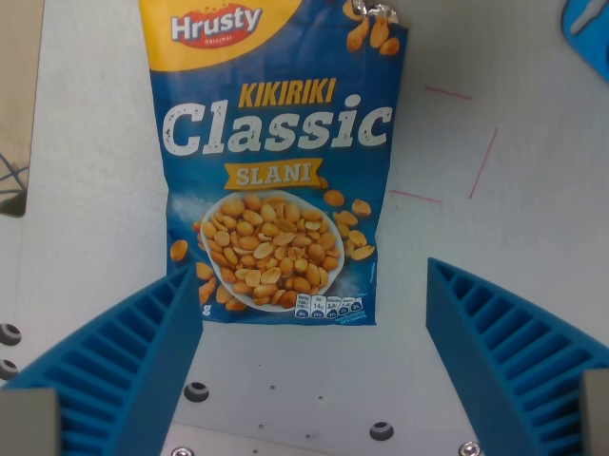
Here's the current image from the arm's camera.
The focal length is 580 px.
How far is pixel (217, 333) from where the picture was taken? Answer in a sentence.
The depth is 40 centimeters.
Q: distance between pixel (321, 342) and pixel (346, 379)? Tell me briefly.
4 centimeters
Identify whichever of pixel (356, 282) and pixel (346, 379) lies farther from the camera. Tell me briefly.
Looks like pixel (346, 379).
Can you estimate how far pixel (356, 196) is from pixel (138, 153)? Answer in a sentence.
The distance is about 13 centimeters.
i need the depth for pixel (413, 392)
Tell me briefly.
Looks like 43 centimeters.
is pixel (321, 342) closer than 20 centimeters to the camera
Answer yes or no.
No
Depth of pixel (138, 153) from the viewer? Tell me briefly.
Looks like 35 centimeters.
Is pixel (356, 196) less than 50 centimeters out from the lens? Answer yes or no.
Yes
